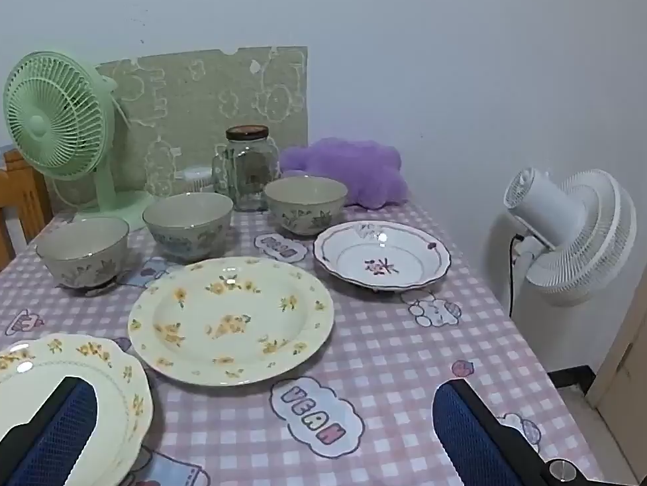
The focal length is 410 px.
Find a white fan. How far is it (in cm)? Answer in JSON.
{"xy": [581, 222], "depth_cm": 58.2}
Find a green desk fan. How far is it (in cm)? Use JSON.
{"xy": [59, 105], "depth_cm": 49.3}
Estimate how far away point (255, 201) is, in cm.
69.6
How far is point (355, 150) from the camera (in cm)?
68.0
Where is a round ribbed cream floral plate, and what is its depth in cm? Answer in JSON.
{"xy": [228, 321], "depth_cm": 43.0}
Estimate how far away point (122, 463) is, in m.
0.249
